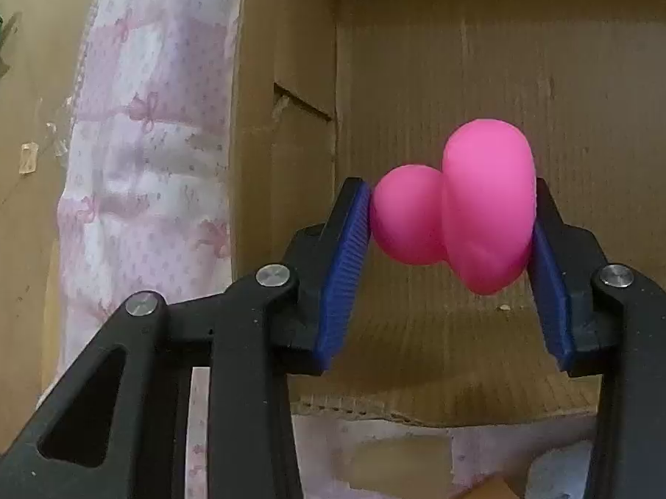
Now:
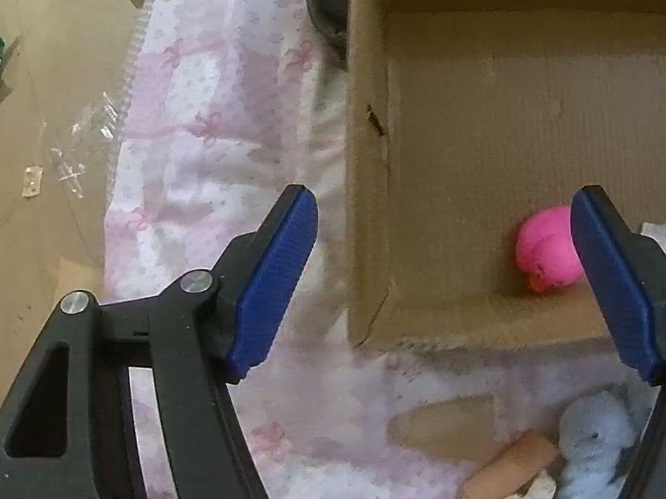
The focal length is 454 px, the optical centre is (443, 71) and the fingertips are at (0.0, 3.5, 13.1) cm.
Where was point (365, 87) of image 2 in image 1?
[268, 55]
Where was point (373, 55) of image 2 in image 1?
[296, 18]
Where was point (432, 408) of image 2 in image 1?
[380, 444]
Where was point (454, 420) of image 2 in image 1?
[405, 459]
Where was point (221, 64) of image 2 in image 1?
[162, 38]
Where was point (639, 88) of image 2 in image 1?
[648, 63]
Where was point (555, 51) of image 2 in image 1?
[546, 17]
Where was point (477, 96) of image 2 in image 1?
[449, 73]
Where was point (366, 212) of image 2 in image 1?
[265, 208]
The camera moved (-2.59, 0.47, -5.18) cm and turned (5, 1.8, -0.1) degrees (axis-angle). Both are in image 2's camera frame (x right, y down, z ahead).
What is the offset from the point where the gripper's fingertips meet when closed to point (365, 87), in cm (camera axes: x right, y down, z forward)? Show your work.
Match in image 1: (268, 55)
Lens distortion: small
With the camera's turn undone = (268, 55) rotated by (-5, -1.8, 0.1) degrees = (251, 94)
Disparity in x = 251 - 365 = -114 px
Pixels from centre = 251 - 443 = -192 px
Depth = (focal length * move right - pixels from centre * move ahead) / disparity = (454 * (-2.59) - (-192) * (-5.18)) / (-114) = (-1175.86 - 994.56) / (-114) = -2170.42 / (-114) = 19.0 cm
Right of the camera = (x - centre x) * depth / focal length = (365 - 443) * 19.0 / 454 = -3.3 cm
Down from the camera = (y - centre y) * depth / focal length = (87 - 71) * 19.0 / 454 = 0.7 cm
Offset = (right, down, depth) - fingertips = (-3.3, 0.7, 19.0) - (0.0, 3.5, 13.1) = (-3.3, -2.8, 5.9) cm
Between the fingers? no
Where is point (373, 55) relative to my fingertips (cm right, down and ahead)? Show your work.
Match in image 1: (296, 18)
Lens distortion: small
With the camera's turn undone = (296, 18) rotated by (-5, -1.8, 0.1) degrees = (281, 57)
Disparity in x = 281 - 373 = -92 px
Pixels from centre = 281 - 443 = -162 px
Depth = (focal length * move right - pixels from centre * move ahead) / disparity = (454 * (-2.59) - (-162) * (-5.18)) / (-92) = (-1175.86 - 839.16) / (-92) = -2015.02 / (-92) = 21.9 cm
Right of the camera = (x - centre x) * depth / focal length = (373 - 443) * 21.9 / 454 = -3.4 cm
Down from the camera = (y - centre y) * depth / focal length = (55 - 71) * 21.9 / 454 = -0.8 cm
Offset = (right, down, depth) - fingertips = (-3.4, -0.8, 21.9) - (0.0, 3.5, 13.1) = (-3.4, -4.3, 8.8) cm
Between the fingers? no
